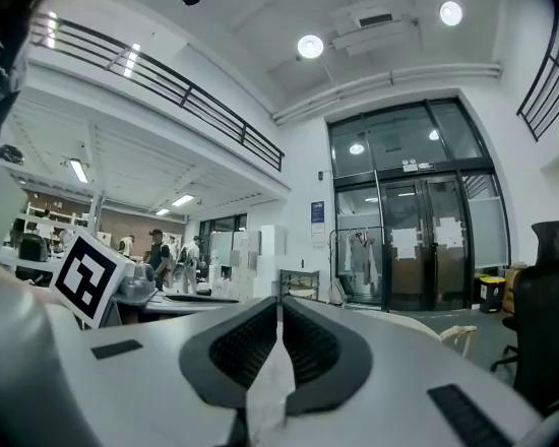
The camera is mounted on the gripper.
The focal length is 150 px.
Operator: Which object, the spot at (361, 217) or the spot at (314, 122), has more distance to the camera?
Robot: The spot at (314, 122) is the more distant one.
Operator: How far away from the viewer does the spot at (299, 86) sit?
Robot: Depth: 3.55m.
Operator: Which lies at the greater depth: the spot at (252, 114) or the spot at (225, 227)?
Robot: That's the spot at (225, 227).
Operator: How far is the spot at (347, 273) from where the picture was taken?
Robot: Estimated at 2.90m.
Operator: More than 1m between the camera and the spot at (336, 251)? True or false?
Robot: True.
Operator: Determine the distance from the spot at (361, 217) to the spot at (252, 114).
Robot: They're about 3.47m apart.
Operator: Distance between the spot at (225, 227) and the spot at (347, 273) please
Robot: The distance is about 4.16m.
